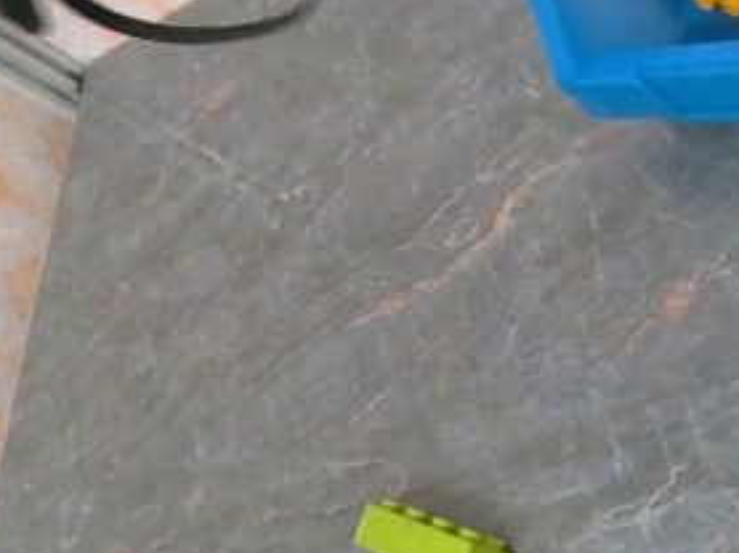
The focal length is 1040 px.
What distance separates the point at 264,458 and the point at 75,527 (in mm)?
180

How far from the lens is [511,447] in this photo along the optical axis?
45.3cm

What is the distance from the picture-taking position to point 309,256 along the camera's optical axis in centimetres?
60.4

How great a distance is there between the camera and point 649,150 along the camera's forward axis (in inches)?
18.32

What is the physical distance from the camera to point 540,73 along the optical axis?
53.3 cm

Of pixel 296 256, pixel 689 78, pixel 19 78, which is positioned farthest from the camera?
pixel 19 78

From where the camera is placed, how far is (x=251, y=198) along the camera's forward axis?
0.668 metres

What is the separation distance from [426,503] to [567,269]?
12.5cm

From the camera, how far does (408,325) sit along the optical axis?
1.728 ft

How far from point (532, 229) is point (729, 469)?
0.519ft

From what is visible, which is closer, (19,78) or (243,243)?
(243,243)

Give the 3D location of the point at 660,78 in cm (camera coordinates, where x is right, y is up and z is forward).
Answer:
(11.3, 7.6, 40.8)

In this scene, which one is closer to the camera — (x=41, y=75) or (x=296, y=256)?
(x=296, y=256)

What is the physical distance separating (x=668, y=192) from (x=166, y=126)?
1.445ft

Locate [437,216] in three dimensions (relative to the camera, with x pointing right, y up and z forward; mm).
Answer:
(35, 30, 543)

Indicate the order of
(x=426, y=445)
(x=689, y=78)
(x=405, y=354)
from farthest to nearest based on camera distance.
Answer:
1. (x=405, y=354)
2. (x=426, y=445)
3. (x=689, y=78)

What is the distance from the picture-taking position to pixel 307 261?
605 mm

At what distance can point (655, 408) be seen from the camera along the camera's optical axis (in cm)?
41.2

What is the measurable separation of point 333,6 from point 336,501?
33.0cm

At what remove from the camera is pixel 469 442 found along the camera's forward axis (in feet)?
1.546

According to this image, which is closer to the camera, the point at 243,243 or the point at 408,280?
the point at 408,280

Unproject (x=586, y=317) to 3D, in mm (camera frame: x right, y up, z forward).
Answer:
(95, -19, 453)

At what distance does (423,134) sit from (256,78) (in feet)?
0.606
